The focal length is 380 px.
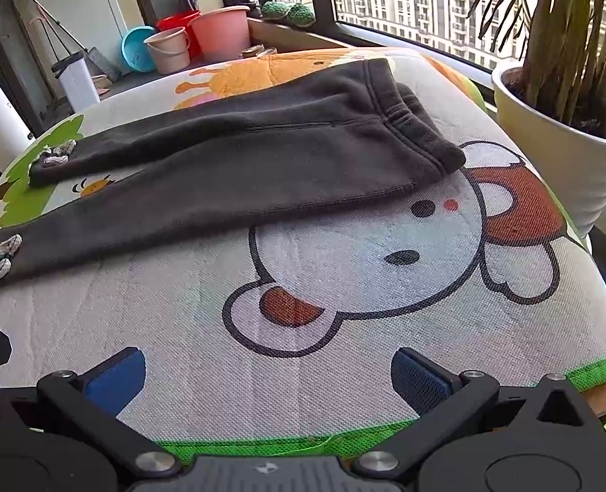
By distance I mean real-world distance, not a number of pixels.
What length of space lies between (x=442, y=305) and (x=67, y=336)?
0.251 metres

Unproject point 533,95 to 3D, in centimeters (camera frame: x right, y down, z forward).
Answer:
(41.5, -26.9, 55.0)

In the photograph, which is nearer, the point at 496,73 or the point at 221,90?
the point at 221,90

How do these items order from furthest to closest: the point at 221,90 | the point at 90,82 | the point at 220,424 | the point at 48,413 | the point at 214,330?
the point at 90,82
the point at 221,90
the point at 214,330
the point at 220,424
the point at 48,413

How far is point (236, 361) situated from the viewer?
8.08 inches

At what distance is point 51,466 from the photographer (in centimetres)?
4.4

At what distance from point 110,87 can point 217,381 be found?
9.000 ft

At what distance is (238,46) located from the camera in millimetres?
2151

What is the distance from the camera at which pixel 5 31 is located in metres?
1.710

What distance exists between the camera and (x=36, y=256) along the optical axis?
28.1 centimetres

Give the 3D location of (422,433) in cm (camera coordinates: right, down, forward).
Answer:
(2.4, 3.6, 6.4)

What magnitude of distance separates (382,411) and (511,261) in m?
0.129

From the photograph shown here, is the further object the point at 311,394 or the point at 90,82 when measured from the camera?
the point at 90,82

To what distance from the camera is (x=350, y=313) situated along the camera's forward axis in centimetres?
21.8

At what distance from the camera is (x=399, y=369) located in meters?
0.124

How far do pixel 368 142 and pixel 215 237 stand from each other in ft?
0.502

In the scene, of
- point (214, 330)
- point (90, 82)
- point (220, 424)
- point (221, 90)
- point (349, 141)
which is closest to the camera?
point (220, 424)

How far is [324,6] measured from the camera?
158.6 centimetres

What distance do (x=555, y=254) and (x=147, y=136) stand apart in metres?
0.390

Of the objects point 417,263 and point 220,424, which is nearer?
point 220,424

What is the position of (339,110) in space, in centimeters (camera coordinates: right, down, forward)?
(3.7, -13.2, 35.4)

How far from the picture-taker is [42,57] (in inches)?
78.67

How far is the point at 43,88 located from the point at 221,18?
4.522 feet
